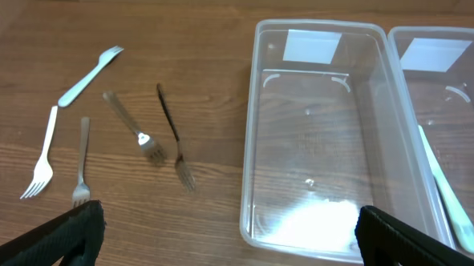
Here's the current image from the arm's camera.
(1) Does the right half of the photo contain less or more of the pale plastic fork near (42, 172) than the left half?
Solution: Less.
(2) In a horizontally flipped copy of this photo, is the pale plastic fork near (42, 172) to the left or right of the white plastic utensil near (467, 234)?
Solution: Right.
(3) Suppose two copies of the white plastic utensil near (467, 234) slid sideways at the same speed in opposite directions. Which way, left or right, is the one that exits the photo last going?
Solution: Left.
(4) To get rid of the thin metal fork near (82, 191) with a single half-width crop, which side should I cut away, left or right?
Solution: Left.
(5) After a quarter turn clockwise of the image, which of the thin metal fork near (82, 191) or the white plastic utensil near (467, 234) lies closer to the right edge?
Solution: The thin metal fork.
